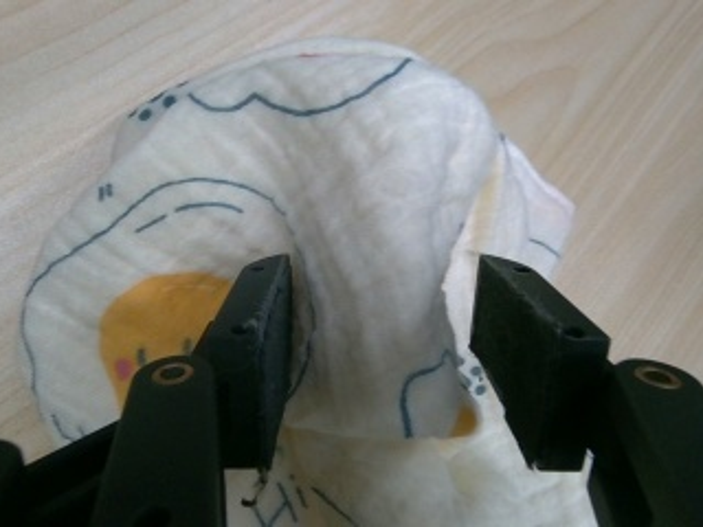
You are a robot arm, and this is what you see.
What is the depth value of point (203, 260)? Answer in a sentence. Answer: The depth is 9.9 centimetres.
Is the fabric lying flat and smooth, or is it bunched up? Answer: It is bunched up, with loose folds.
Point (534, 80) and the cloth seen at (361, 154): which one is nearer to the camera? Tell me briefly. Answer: Going with the cloth seen at (361, 154).
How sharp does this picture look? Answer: It looks a bit soft and grainy, though the main shapes are still clear.
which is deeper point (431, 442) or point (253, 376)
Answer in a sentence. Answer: That would be point (431, 442).
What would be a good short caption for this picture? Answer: Gripper reaching for a crumpled printed cloth
